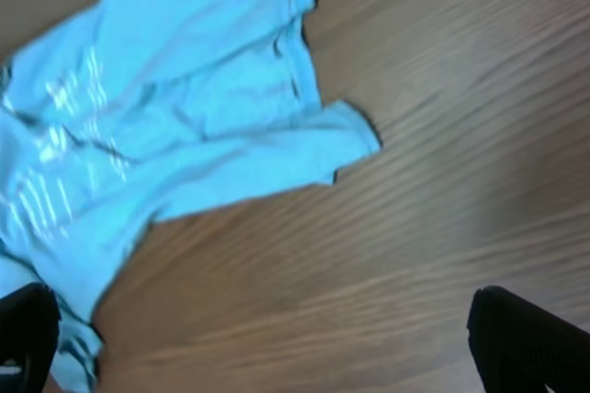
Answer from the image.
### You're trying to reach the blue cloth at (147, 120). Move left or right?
left

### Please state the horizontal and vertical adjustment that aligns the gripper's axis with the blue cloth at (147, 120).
126 millimetres left; 100 millimetres down

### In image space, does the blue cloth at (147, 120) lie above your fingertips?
yes

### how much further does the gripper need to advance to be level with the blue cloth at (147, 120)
370 millimetres

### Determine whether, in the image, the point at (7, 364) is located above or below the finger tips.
below

